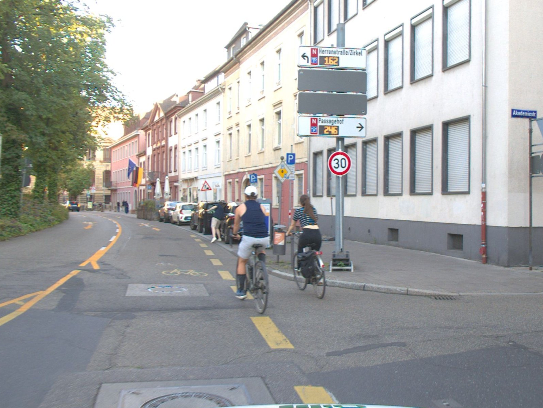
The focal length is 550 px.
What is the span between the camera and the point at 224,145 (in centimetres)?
4397

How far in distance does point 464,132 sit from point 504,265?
12.7ft

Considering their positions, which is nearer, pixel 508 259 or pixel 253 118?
pixel 508 259

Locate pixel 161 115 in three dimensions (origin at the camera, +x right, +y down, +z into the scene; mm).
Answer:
(-13178, -10090, 66328)

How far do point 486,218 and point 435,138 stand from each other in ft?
11.0

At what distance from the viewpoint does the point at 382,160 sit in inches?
781

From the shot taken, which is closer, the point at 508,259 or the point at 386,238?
the point at 508,259

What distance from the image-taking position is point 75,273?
36.7 feet

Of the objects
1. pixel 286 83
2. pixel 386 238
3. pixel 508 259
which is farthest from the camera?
pixel 286 83

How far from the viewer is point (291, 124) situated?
97.6 ft

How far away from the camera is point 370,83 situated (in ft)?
69.0

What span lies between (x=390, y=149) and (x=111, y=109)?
47.3 feet

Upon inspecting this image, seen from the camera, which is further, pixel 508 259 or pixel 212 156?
pixel 212 156

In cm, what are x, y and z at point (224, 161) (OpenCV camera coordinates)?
(-377, -323, 4398)

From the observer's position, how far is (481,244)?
14440mm

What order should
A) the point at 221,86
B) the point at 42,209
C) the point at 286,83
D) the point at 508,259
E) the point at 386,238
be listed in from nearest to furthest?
the point at 508,259, the point at 386,238, the point at 42,209, the point at 286,83, the point at 221,86

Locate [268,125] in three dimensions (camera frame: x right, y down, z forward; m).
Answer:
(-0.20, -4.55, 33.51)

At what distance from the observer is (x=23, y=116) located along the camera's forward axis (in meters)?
22.8

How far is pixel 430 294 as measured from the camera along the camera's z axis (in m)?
10.6

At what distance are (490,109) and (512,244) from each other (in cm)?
339

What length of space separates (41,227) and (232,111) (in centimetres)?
1961

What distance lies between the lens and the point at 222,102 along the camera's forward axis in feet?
147

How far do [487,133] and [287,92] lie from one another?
17437mm
